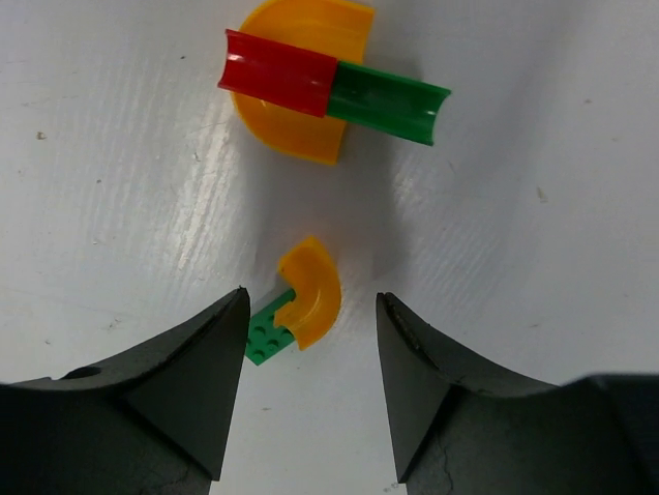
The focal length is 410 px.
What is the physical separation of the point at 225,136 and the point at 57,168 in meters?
0.062

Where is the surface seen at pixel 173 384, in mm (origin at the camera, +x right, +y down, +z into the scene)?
(-30, 26, 76)

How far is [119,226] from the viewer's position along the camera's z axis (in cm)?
15.2

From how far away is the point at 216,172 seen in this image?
0.144 meters

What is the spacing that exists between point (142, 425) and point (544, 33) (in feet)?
0.500

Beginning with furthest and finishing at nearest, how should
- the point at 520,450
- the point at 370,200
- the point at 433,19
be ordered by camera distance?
the point at 370,200 → the point at 433,19 → the point at 520,450

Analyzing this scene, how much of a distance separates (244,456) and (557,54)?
8.49 inches

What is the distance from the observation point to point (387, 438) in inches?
7.79

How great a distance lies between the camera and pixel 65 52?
12.8 centimetres

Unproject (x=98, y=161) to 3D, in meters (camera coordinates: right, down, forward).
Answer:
(-0.082, -0.031, 0.142)

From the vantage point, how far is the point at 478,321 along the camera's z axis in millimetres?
171

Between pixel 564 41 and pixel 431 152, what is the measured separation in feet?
0.174

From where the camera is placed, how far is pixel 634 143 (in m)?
0.143

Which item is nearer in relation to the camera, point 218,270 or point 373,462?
point 218,270

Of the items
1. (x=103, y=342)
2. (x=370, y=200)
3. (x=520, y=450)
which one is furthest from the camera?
(x=103, y=342)

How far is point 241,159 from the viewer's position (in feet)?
0.468

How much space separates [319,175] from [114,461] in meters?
0.107

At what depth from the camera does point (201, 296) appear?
0.538 ft

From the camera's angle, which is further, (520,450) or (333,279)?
(333,279)

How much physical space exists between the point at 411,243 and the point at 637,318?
10.7 cm

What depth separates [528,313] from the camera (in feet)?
0.558

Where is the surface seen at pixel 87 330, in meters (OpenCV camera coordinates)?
(-0.103, 0.035, 0.170)
